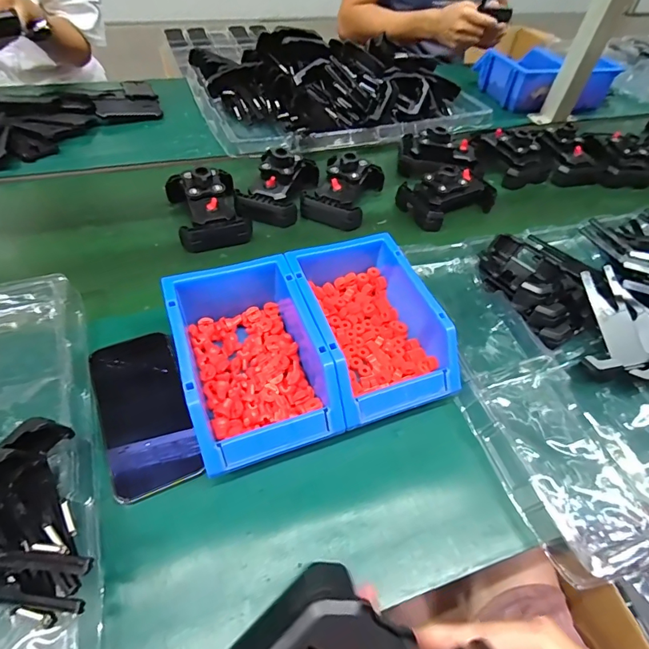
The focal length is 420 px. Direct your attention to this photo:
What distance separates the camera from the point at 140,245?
0.549 m

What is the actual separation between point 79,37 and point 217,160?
1.981 ft

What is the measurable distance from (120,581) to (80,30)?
114.4cm

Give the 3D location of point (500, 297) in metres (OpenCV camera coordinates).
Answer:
(0.209, -0.032, 0.504)

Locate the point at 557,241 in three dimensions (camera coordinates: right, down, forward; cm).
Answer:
(34.2, -12.2, 62.0)

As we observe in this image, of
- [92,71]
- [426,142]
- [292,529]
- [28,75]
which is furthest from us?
[92,71]

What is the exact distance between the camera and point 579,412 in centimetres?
42.9

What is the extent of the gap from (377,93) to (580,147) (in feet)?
1.178

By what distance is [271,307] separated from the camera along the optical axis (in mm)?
467

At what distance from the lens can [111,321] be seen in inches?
18.20

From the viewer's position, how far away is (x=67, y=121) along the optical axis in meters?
0.709

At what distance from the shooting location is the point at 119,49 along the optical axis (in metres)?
2.105

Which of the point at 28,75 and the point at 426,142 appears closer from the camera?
the point at 426,142

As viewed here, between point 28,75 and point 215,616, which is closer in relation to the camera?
point 215,616

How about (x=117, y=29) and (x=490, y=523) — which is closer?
(x=490, y=523)

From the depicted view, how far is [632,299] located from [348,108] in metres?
0.541

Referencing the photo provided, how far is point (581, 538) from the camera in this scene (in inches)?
13.47

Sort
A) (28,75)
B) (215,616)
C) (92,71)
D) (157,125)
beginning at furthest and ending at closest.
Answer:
(92,71)
(28,75)
(157,125)
(215,616)

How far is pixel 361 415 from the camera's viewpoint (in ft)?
1.229

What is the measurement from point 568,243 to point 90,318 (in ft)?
2.092

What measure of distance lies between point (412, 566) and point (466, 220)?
1.771 feet

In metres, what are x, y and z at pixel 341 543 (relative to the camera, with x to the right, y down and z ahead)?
(0.014, 0.177, 0.343)

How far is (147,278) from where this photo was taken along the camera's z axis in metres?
0.521
